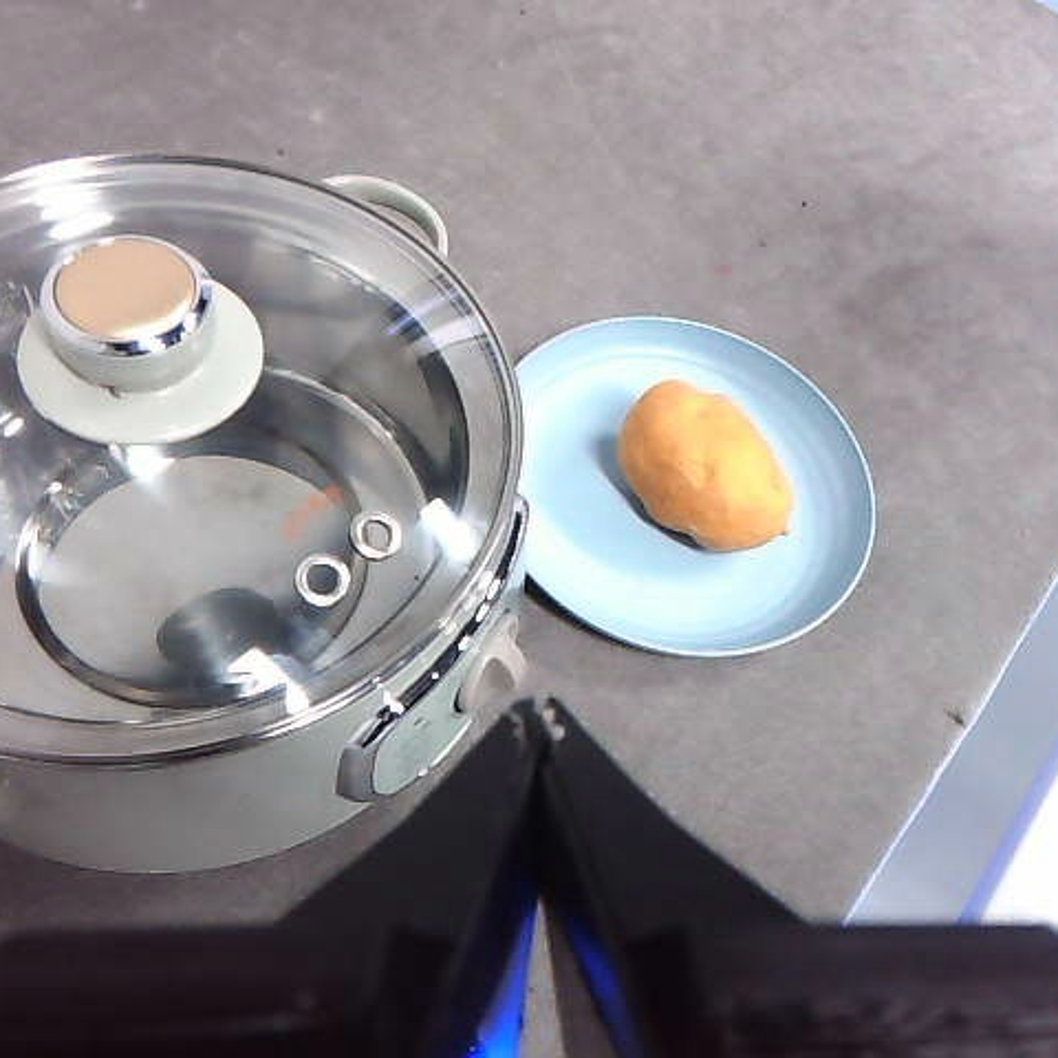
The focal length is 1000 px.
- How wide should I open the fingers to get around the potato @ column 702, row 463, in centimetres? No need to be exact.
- I'd estimate 7 cm.
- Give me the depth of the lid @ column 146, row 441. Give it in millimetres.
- Estimated at 302 mm.
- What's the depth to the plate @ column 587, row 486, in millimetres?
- It's 508 mm away.
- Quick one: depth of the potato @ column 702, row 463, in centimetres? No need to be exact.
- It's about 47 cm away.
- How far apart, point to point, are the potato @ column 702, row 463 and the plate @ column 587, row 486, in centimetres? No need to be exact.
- Somewhere around 7 cm.
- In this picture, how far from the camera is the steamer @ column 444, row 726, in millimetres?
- Somewhere near 360 mm.
